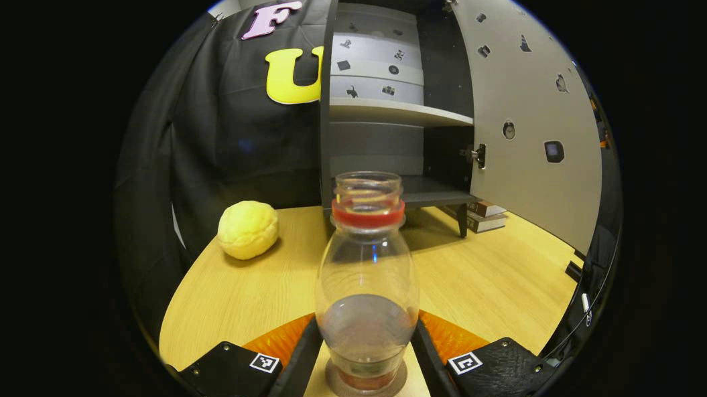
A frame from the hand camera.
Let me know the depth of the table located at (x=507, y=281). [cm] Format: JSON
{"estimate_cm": 32.3}

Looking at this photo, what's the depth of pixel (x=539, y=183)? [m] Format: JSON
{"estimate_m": 0.273}

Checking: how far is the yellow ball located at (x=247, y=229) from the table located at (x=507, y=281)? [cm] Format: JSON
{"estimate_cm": 55.2}

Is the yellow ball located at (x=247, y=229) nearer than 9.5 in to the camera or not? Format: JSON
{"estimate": false}

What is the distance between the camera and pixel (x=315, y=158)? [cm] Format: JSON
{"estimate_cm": 80.6}

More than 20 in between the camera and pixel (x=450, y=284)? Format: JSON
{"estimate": false}

